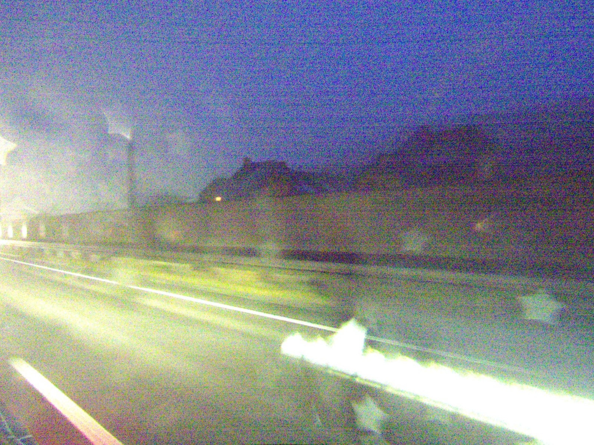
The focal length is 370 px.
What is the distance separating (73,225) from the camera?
18.1 meters

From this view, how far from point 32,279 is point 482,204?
11853mm

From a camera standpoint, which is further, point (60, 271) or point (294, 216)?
point (60, 271)

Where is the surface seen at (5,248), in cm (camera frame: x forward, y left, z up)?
(2676, 2150, -186)

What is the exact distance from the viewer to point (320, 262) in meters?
6.83

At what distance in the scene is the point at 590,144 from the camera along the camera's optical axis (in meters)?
5.14

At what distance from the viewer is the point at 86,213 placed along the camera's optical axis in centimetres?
1676

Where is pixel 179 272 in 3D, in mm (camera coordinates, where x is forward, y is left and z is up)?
(10971, 3501, -1454)

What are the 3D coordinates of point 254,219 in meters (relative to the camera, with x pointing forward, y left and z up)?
(9.48, 1.08, 0.08)

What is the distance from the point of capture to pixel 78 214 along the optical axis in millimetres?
17458

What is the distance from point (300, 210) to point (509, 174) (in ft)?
14.0

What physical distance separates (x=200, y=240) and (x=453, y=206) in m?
7.32

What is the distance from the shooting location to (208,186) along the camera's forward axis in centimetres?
5874

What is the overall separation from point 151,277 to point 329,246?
5.73m

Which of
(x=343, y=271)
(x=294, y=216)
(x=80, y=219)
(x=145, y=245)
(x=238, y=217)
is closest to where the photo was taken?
(x=343, y=271)

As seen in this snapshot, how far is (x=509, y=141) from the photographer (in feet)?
19.1

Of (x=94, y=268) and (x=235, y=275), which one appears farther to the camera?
(x=94, y=268)

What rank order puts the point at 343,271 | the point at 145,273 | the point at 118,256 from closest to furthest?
1. the point at 343,271
2. the point at 145,273
3. the point at 118,256

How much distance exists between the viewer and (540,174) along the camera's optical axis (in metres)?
5.57

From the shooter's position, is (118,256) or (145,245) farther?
(145,245)

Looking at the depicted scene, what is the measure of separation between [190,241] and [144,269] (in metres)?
1.89

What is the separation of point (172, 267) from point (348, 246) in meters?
6.75

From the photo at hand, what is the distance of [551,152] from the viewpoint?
5.45m
